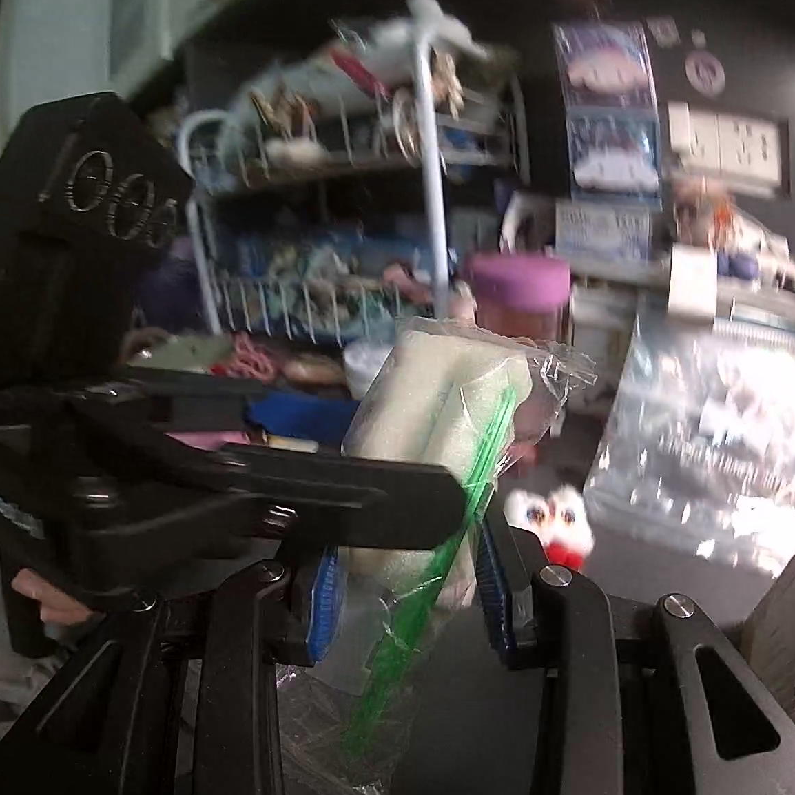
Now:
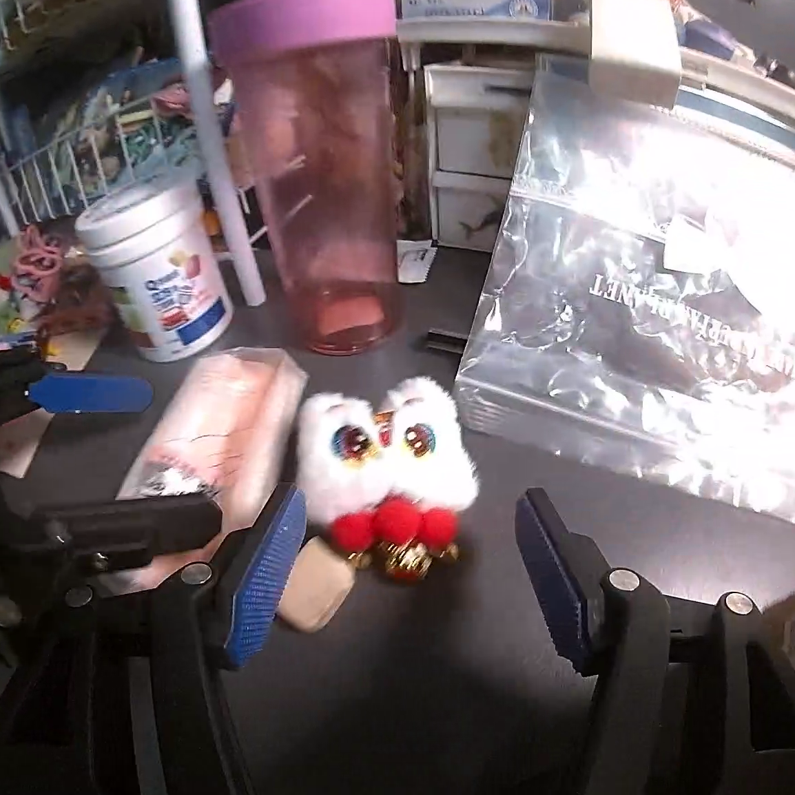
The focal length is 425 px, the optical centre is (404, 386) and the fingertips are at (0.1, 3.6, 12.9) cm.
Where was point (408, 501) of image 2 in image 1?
[561, 546]
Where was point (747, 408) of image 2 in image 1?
[749, 510]
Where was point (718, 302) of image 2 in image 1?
[731, 448]
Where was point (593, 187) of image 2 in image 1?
[664, 381]
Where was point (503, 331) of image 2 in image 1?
[609, 467]
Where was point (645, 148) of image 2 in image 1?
[696, 353]
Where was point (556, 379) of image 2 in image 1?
[634, 493]
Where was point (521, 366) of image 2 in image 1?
[617, 485]
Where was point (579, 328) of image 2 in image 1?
[650, 465]
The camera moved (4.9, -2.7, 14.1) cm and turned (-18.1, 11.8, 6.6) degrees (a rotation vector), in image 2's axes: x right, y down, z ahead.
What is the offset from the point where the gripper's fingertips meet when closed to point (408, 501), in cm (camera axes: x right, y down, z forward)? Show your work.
Same point in image 1: (561, 546)
Lens distortion: too large to triangulate
Depth by eye ≈ 12.8 cm
Right of the camera = (x - centre x) × depth / focal length = (408 - 404) × 12.8 / 425 = 0.1 cm
Down from the camera = (y - centre y) × depth / focal length = (501 - 386) × 12.8 / 425 = 3.5 cm
Offset = (right, down, depth) - fingertips = (0.1, 3.5, 12.8) - (0.1, 3.6, 12.9) = (0.0, -0.1, -0.1) cm
Would closing now pinch that exact spot? yes
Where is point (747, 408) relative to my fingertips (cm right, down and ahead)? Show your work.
Same point in image 1: (749, 510)
Lens distortion: too large to triangulate
Depth by eye ≈ 14.6 cm
Right of the camera ≈ 15.5 cm
Down from the camera ≈ 1.0 cm
Offset = (right, down, depth) - fingertips = (15.5, 1.0, 14.6) - (0.1, 3.6, 12.9) = (15.4, -2.6, 1.7) cm
Would closing now pinch that exact spot? no
